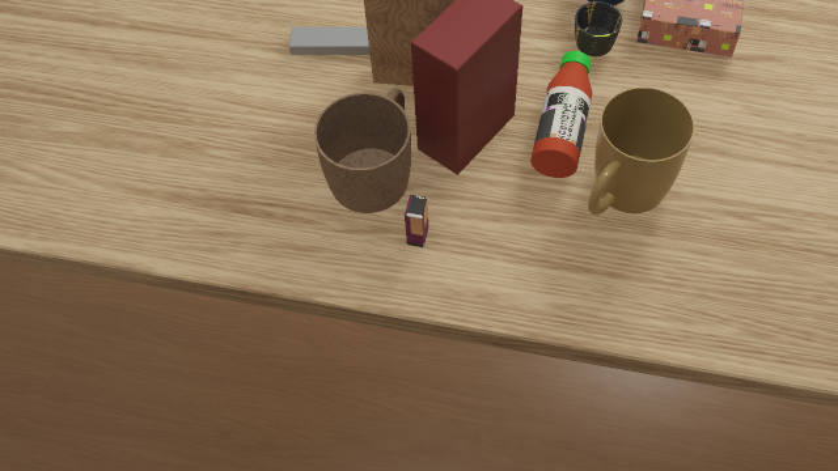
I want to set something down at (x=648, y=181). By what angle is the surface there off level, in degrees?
88°
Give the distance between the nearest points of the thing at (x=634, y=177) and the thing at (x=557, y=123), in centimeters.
1.5 centimeters
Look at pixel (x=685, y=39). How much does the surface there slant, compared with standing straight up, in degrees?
0°
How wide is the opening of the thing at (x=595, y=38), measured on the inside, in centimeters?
4.5 centimeters
